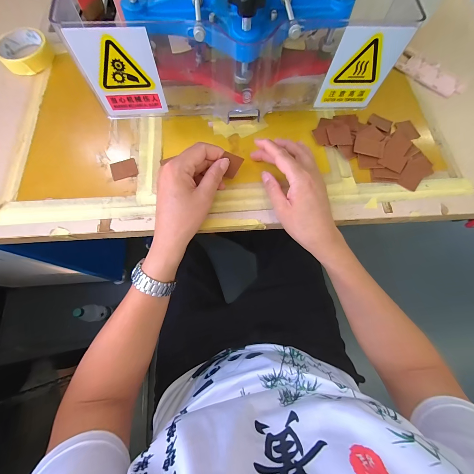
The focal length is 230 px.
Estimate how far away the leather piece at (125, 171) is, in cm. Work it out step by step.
Edges: (111, 173), (137, 166)
True size ≈ 4.3 cm
Size in the image = √((137 - 111)² + (173 - 166)²) = 27 px
Depth = focal length · true size / size in the image = 230 · 4.3 / 27 = 36.6 cm
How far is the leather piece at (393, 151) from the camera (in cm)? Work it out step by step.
Edges: (402, 131), (384, 167)
True size ≈ 6.6 cm
Size in the image = √((402 - 384)² + (167 - 131)²) = 40 px
Depth = focal length · true size / size in the image = 230 · 6.6 / 40 = 38.0 cm
